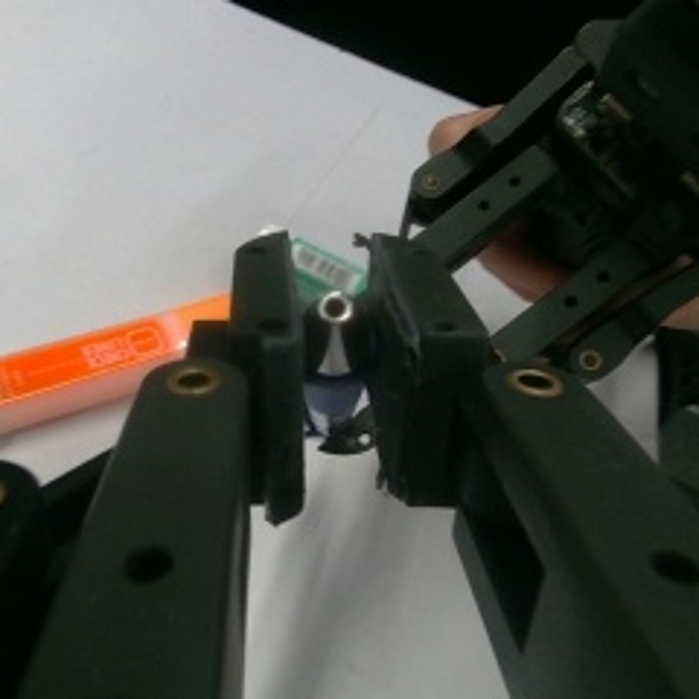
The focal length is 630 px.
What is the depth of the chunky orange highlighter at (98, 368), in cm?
22.5
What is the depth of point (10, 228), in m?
0.28
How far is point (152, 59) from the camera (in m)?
0.40
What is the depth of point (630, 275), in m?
0.15
